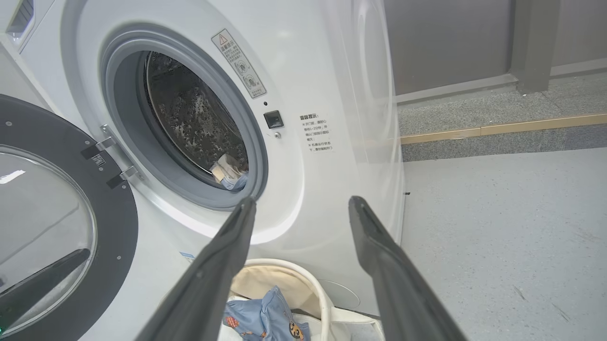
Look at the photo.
Measure the spot at pixel (262, 108) to the spot at pixel (102, 248), straight line. Measure in cm.

~43.5 centimeters

How far from the spot at pixel (227, 244) is the spot at pixel (175, 191), in cm?

~49.5 centimeters

What's the depth to the spot at pixel (262, 108), in cm?

~30.3 centimeters

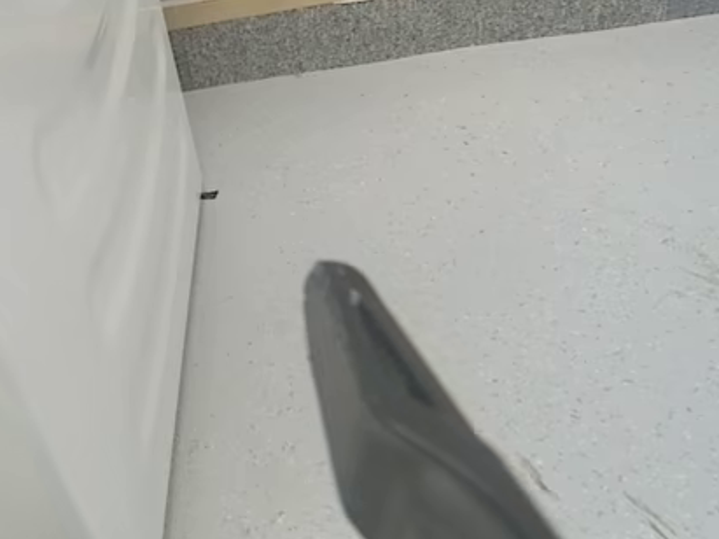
Measure the spot at pixel (230, 368) to the spot at pixel (648, 137), straight line. Measure in cm.

~44.1 centimeters

How far from the spot at pixel (161, 478) is the spot at pixel (97, 417), in cm?

~13.6 centimeters

What's the depth to the spot at pixel (648, 137), in cm?

~85.6 centimeters

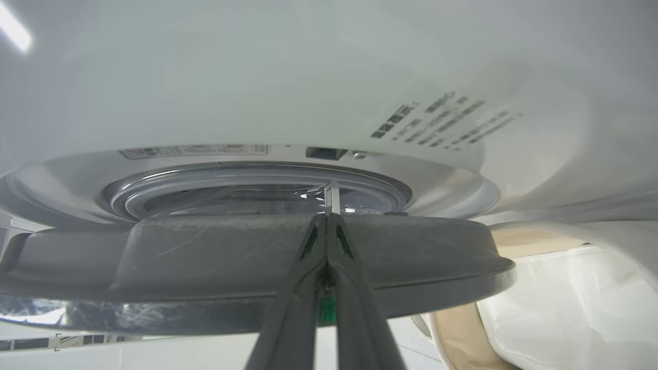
Measure the spot at pixel (491, 336) to the spot at pixel (474, 309), straight line. Measure in cm.

~4.8 centimeters

How far from the spot at pixel (509, 307) is the spot at pixel (450, 350), in cm?

~12.4 centimeters

What's the depth to the spot at pixel (547, 312), in cm?

~38.4 centimeters

